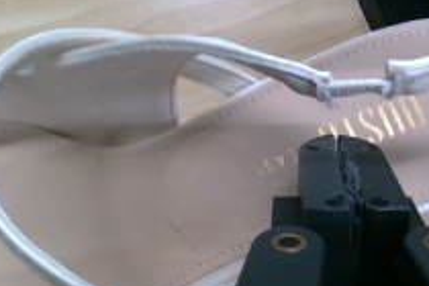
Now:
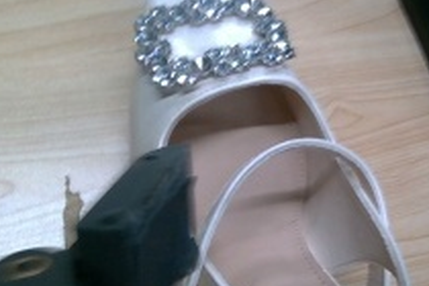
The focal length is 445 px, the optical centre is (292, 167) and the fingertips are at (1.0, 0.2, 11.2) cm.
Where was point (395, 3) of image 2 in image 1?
[360, 15]
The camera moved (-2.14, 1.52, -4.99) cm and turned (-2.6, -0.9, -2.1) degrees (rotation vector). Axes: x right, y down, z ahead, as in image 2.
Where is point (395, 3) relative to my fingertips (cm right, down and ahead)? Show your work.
Same point in image 1: (360, 15)
Lens distortion: small
Corrected for the turn = (360, 15) rotated by (2.6, 0.9, 2.1) degrees = (374, -6)
Parallax in x = 374 - 395 = -21 px
Pixels from centre = 374 - 292 = 82 px
Depth = (focal length * move right - pixels from centre * move ahead) / parallax = (445 * (-2.14) - 82 * (-4.99)) / (-21) = (-952.3 - (-409.18)) / (-21) = -543.12 / (-21) = 25.9 cm
Right of the camera ~ 6.0 cm
Down from the camera ~ -9.7 cm
Offset = (right, down, depth) - fingertips = (6.0, -9.7, 25.9) - (1.0, 0.2, 11.2) = (5.0, -9.9, 14.7) cm
Is that point where the fingertips would close? no
